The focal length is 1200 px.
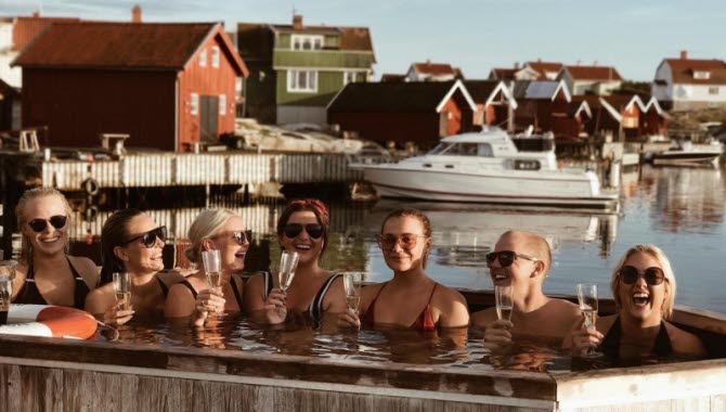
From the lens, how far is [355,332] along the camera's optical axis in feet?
25.7

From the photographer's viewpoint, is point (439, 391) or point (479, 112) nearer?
point (439, 391)

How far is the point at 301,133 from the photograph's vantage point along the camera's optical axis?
214ft

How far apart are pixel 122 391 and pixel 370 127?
2563 inches

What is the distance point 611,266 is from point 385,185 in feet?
67.9

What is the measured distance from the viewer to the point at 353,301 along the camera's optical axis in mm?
7207

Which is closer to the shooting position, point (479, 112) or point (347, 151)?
point (347, 151)

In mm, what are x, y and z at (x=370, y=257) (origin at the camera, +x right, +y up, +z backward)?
(188, -1375, -32094)

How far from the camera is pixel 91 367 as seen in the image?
6719mm

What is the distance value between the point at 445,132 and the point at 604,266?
39389 mm

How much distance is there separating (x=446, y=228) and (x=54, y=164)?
45.9 ft

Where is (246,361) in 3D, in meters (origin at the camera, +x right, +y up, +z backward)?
(-0.62, -0.83, -6.42)

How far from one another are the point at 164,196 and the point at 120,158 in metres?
4.27

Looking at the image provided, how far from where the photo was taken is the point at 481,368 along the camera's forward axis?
737 cm

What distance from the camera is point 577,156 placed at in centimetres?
7706

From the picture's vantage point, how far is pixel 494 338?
6809 mm

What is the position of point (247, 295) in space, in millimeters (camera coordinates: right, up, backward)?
(-832, -644, -8656)

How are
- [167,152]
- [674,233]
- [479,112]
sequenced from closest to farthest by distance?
[674,233], [167,152], [479,112]

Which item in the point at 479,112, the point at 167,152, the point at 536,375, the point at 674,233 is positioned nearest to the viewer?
the point at 536,375

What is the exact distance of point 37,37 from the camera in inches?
2169

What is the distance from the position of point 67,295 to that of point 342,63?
71689mm

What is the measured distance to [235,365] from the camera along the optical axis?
645 cm

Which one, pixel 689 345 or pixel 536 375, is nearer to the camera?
pixel 536 375
